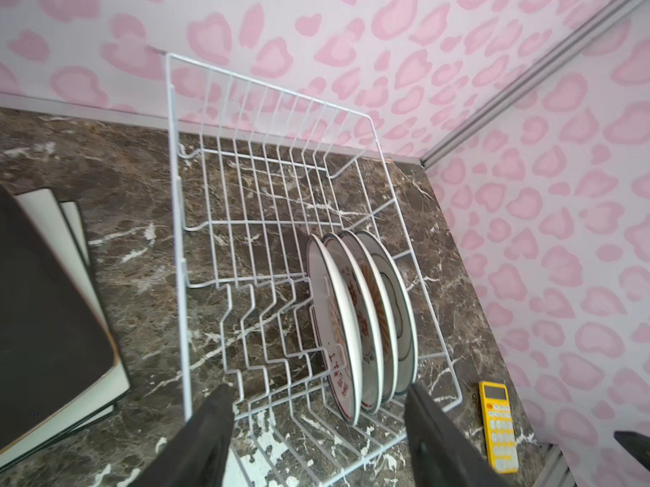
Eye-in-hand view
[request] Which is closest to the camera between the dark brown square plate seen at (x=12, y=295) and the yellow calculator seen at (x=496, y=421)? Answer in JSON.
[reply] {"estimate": "dark brown square plate"}
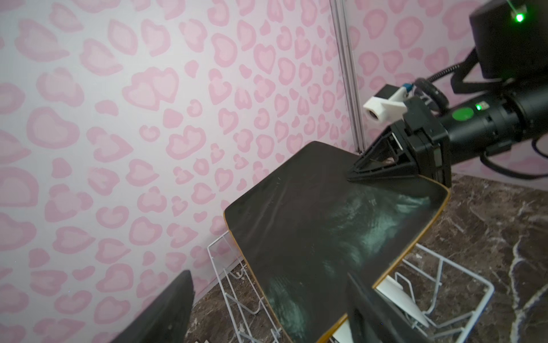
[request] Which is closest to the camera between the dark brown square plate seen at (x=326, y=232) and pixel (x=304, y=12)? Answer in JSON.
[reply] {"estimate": "dark brown square plate seen at (x=326, y=232)"}
